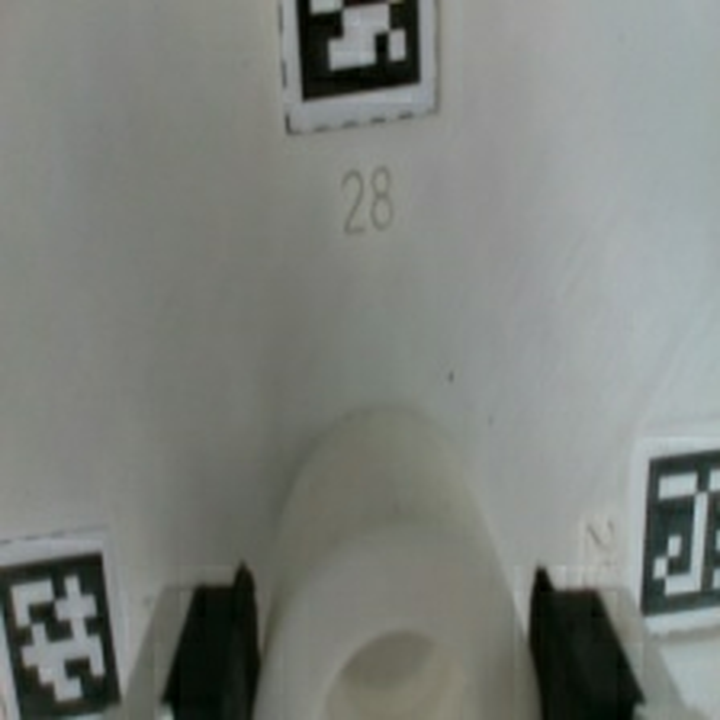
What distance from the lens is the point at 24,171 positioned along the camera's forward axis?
0.14 meters

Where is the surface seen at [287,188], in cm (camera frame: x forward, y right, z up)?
(15.0, -2.3, 2.8)

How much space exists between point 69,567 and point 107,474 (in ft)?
0.07

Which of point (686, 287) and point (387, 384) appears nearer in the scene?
point (387, 384)

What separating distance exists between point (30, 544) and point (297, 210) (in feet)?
0.33

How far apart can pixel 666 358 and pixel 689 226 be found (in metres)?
0.03

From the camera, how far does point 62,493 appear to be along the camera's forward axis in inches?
6.09

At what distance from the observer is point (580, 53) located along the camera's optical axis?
0.500 ft

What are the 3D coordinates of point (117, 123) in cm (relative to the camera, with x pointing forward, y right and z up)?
(14.3, -6.9, 3.6)

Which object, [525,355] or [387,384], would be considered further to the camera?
[525,355]

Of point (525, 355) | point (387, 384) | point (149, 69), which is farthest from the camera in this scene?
point (525, 355)

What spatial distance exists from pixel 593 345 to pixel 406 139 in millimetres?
71

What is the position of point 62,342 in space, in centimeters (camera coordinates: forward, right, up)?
(14.9, -8.9, 0.2)

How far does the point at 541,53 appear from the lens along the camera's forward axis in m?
0.15

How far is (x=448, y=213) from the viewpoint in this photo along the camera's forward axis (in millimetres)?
155

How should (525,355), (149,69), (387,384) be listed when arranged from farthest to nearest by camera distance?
(525,355), (149,69), (387,384)

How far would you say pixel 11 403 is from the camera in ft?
0.49

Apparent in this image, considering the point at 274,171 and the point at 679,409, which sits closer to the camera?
the point at 274,171

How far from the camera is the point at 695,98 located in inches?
6.19

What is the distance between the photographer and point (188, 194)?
14.7 centimetres

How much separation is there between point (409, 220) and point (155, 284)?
0.249 feet

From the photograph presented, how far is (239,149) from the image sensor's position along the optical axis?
147mm

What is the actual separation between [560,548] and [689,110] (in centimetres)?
9.4
